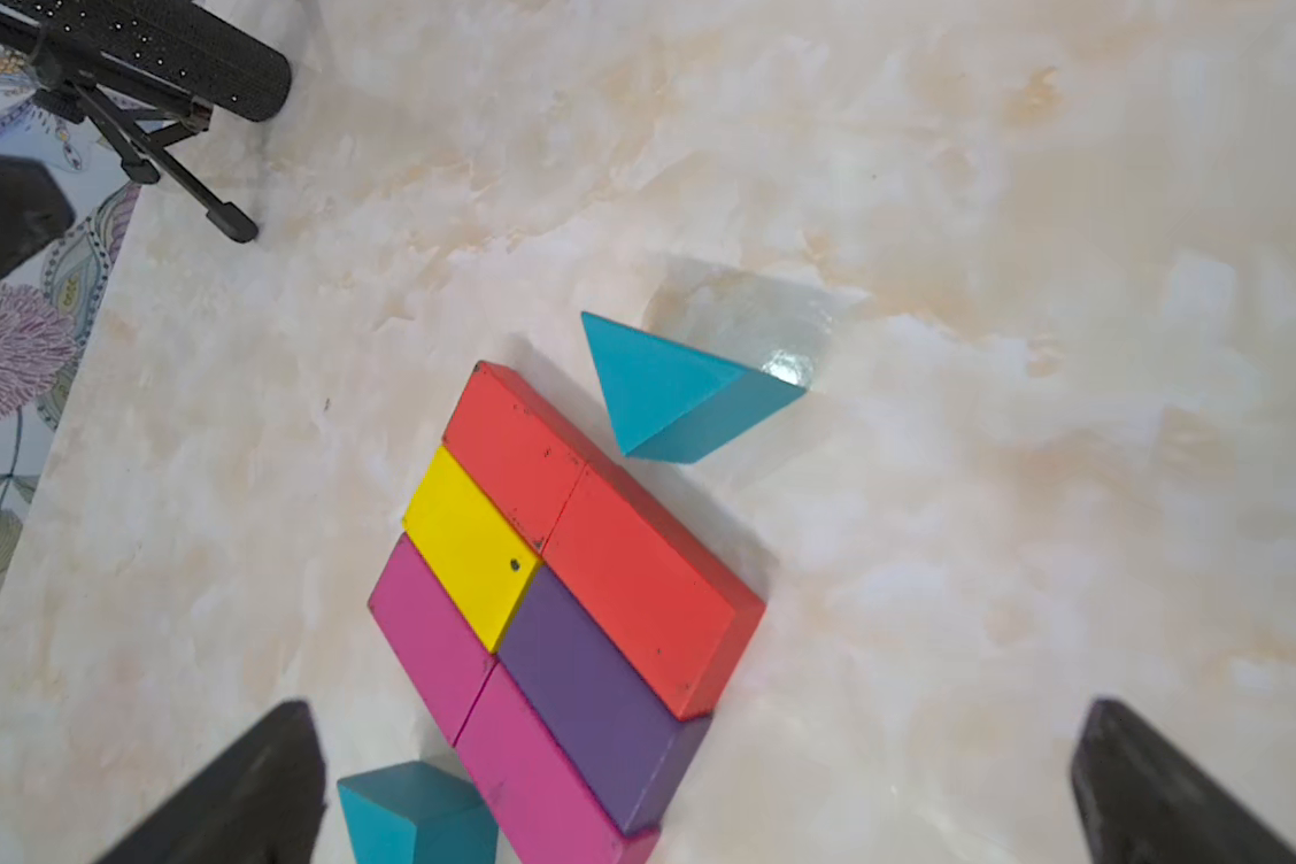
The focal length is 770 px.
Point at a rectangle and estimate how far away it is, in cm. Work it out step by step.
Location: (625, 743)
Endpoints: (508, 628), (677, 785)
Size in the image = √((677 - 508)² + (785 - 628)²) = 231 px
True size ≈ 6.2 cm
Depth = focal length × true size / size in the image = 770 × 6.2 / 231 = 20.7 cm
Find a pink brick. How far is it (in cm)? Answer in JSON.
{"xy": [441, 653], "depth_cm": 23.3}
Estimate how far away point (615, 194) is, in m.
0.25
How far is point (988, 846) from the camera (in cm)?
15.3
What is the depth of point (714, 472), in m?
0.21
